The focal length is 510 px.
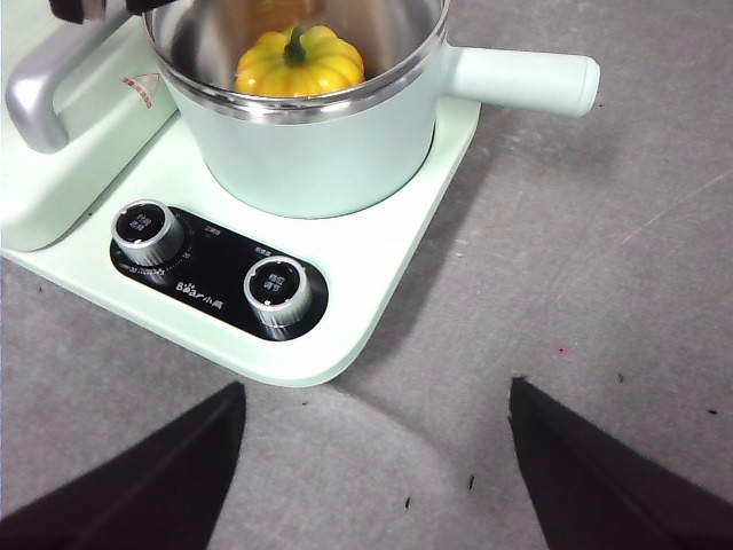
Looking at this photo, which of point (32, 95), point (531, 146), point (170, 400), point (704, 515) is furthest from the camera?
point (531, 146)

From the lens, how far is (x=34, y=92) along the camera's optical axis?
27.0 cm

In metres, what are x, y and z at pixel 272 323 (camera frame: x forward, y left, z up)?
(0.270, 0.054, -0.026)

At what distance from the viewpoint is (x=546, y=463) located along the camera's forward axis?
9.9 cm

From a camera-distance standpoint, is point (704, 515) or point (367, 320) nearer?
point (704, 515)

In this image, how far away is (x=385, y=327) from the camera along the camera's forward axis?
13.14 inches

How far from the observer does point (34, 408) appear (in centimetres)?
31.3

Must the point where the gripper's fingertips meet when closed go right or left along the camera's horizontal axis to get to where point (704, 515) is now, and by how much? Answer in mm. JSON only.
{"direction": "right", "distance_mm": 43}

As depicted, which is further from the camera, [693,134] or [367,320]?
[693,134]

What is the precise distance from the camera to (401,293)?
1.133 ft

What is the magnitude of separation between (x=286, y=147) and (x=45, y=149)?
14.4cm

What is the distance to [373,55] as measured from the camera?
320mm

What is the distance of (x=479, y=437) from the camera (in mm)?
300

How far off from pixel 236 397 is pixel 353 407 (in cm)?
20.2

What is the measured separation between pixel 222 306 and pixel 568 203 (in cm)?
25.3

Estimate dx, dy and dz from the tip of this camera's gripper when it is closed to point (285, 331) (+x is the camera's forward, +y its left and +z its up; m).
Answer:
(0.149, 0.048, -0.001)

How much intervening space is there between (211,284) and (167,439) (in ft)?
0.668

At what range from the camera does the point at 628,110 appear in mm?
419

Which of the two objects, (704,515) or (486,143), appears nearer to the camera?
(704,515)

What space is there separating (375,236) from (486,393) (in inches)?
4.57

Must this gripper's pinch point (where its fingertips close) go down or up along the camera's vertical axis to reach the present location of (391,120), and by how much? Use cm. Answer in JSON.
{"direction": "up", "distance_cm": 10.6}

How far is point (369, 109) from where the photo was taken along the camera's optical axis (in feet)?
0.802

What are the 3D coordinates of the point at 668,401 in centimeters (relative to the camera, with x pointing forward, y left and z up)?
(30.7, -17.3, -7.6)

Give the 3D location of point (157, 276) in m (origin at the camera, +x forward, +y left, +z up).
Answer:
(0.290, 0.122, -0.002)

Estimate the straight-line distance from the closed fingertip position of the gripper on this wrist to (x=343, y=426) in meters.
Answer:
0.192

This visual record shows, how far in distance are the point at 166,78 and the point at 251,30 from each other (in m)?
0.089

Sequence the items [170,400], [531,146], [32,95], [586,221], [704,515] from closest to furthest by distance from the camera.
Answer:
[704,515] → [32,95] → [170,400] → [586,221] → [531,146]
